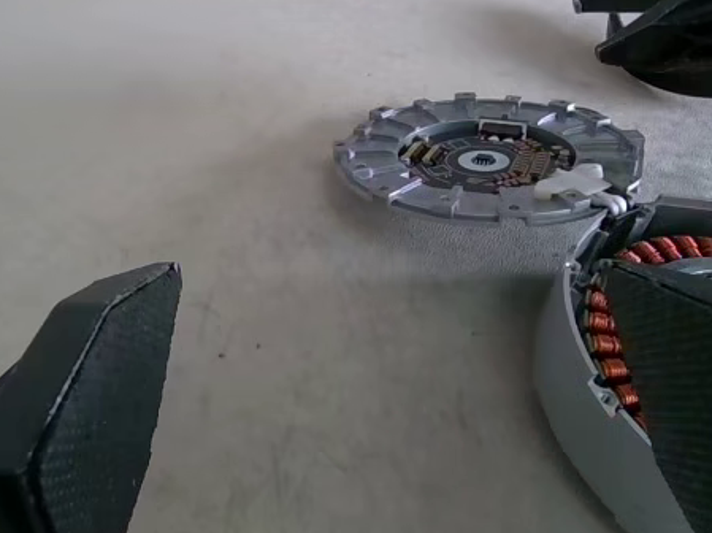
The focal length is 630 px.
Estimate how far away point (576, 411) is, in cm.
12.4
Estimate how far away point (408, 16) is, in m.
0.29
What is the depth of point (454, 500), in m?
0.12
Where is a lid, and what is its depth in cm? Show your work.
Pixel: (465, 159)
Endpoints: (335, 149), (641, 170)
Apparent span = √((641 - 335)² + (170 - 149)²) = 307 px
Real span ≈ 8.6 cm
Distance from the camera = focal length · real span / apparent span = 630 · 8.6 / 307 = 17.6 cm
